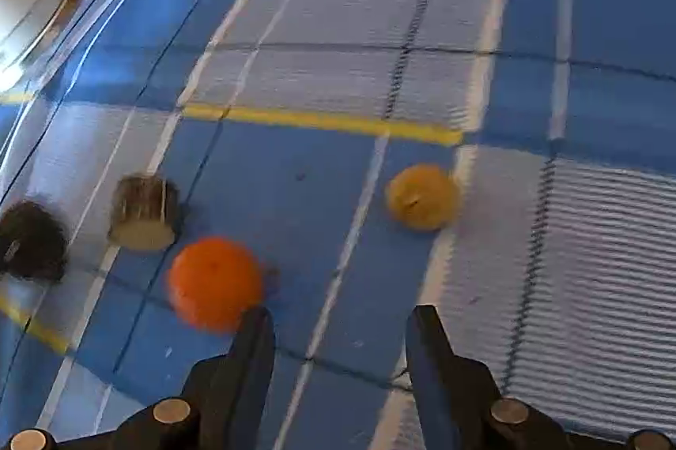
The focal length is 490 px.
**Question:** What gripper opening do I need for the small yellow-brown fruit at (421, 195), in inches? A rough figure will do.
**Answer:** 1 in

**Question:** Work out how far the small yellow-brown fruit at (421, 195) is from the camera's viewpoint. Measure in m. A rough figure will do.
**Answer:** 0.18 m

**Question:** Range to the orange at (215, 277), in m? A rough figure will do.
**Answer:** 0.18 m

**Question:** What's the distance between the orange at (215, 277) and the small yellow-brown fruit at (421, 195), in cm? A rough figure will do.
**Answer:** 9 cm

